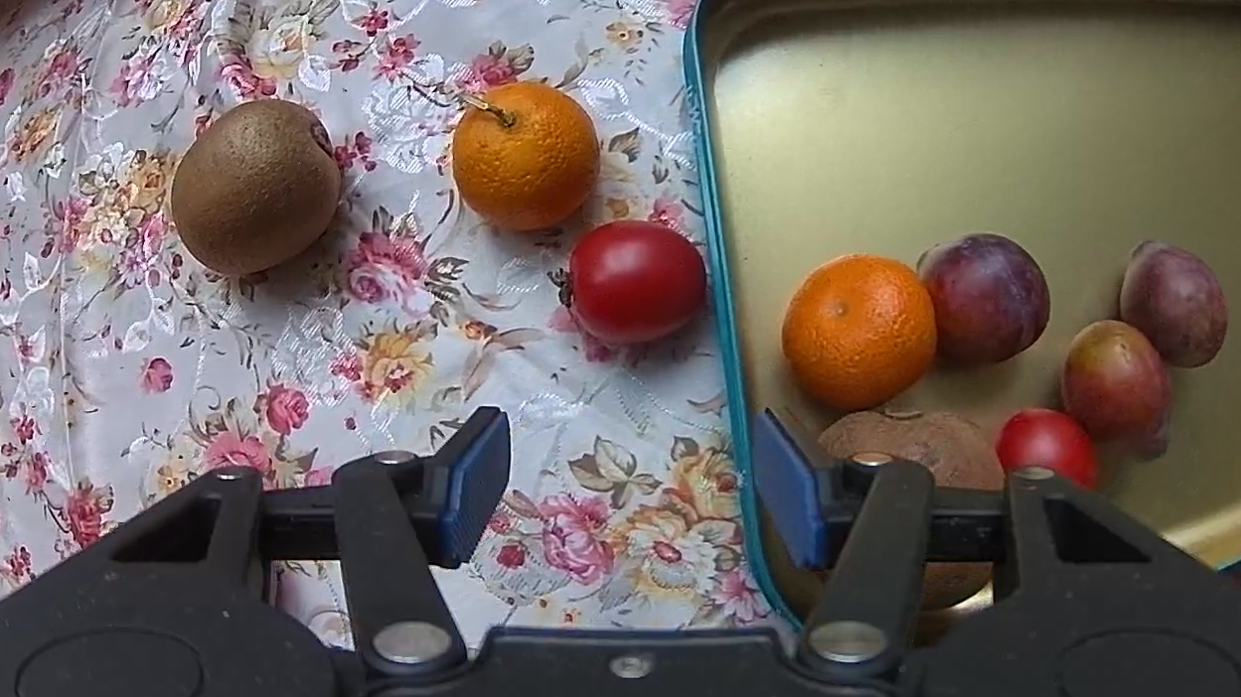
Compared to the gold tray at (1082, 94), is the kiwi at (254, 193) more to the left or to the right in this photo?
left

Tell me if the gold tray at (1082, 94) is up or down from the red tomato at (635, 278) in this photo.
up

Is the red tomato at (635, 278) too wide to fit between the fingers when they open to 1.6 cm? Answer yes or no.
yes

